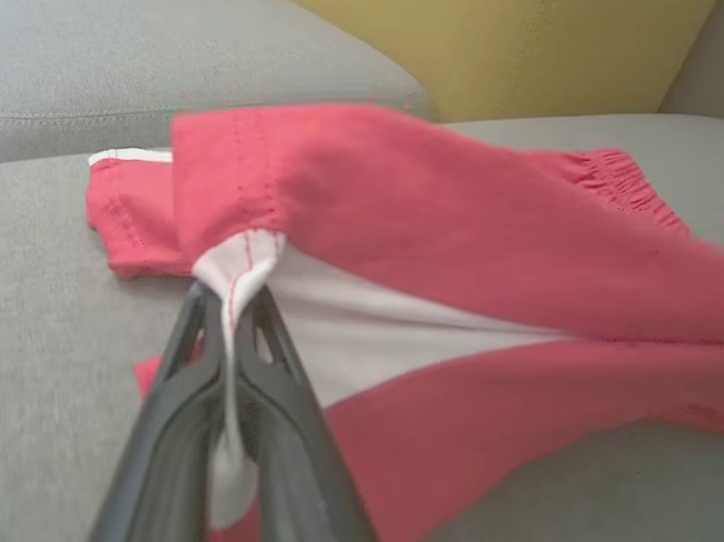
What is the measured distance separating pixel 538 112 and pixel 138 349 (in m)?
0.629

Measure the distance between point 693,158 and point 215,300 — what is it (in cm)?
50.9

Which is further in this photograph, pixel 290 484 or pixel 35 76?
pixel 35 76

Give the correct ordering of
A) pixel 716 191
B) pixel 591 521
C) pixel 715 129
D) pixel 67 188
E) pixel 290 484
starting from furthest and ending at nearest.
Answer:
pixel 715 129 → pixel 716 191 → pixel 67 188 → pixel 591 521 → pixel 290 484

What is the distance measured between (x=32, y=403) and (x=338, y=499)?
155 mm

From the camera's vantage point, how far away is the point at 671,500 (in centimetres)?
21.3

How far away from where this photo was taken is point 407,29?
77.0 cm

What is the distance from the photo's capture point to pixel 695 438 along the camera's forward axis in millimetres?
239

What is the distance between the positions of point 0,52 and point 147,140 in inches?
7.92

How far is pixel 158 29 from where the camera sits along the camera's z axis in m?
0.589

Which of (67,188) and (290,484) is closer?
(290,484)

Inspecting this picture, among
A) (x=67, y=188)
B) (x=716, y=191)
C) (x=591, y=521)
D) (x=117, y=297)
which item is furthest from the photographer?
(x=716, y=191)

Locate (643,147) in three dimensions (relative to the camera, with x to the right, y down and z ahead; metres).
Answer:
(0.227, -0.104, 0.507)

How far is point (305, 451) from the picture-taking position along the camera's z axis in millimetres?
69

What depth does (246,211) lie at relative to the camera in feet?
0.340

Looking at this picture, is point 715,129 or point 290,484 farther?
point 715,129

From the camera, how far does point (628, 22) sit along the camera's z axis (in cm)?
68.2

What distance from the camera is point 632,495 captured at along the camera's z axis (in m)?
0.210

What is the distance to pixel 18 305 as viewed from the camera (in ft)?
0.666

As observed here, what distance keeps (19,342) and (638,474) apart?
0.762 ft

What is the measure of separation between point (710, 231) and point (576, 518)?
0.817 feet

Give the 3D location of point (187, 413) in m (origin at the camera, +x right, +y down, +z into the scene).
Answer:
(-0.023, 0.020, 0.071)

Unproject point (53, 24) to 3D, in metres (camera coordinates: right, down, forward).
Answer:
(-0.352, -0.290, 0.557)
